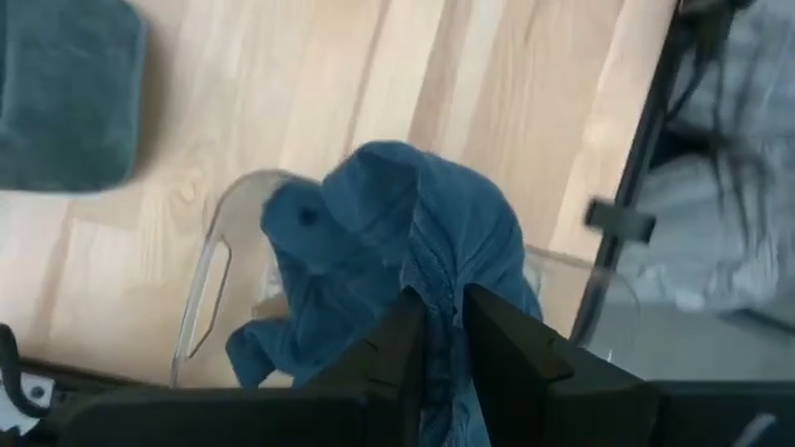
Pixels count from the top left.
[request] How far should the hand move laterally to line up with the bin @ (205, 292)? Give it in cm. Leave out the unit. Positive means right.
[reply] -16.7
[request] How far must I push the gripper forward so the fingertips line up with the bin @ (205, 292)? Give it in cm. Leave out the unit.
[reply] 18.6
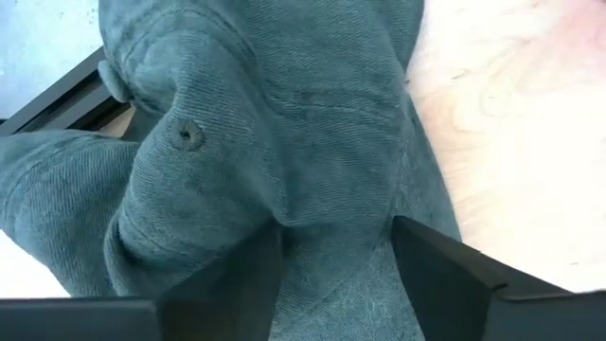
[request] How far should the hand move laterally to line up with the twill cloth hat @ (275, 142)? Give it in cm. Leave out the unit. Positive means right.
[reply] -1.9
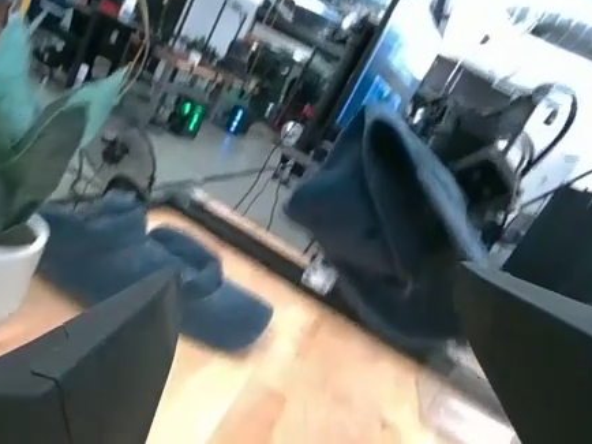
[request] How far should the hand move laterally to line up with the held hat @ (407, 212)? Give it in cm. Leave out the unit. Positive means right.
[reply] 7.9
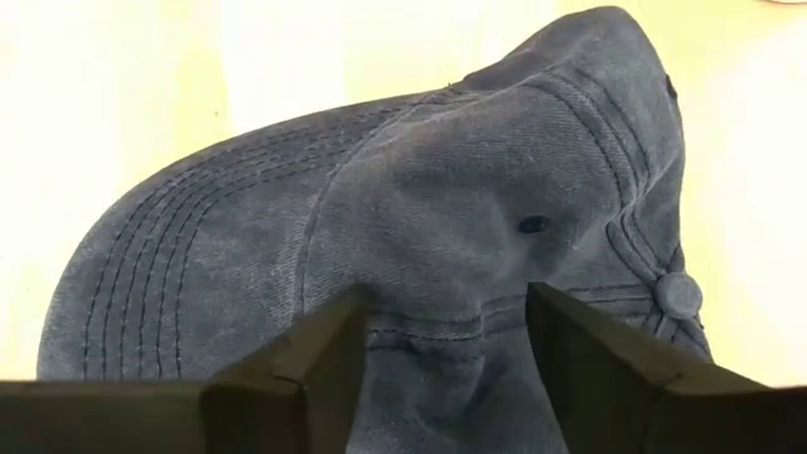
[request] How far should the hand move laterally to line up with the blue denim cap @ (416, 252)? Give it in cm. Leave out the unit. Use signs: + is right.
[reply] -0.7
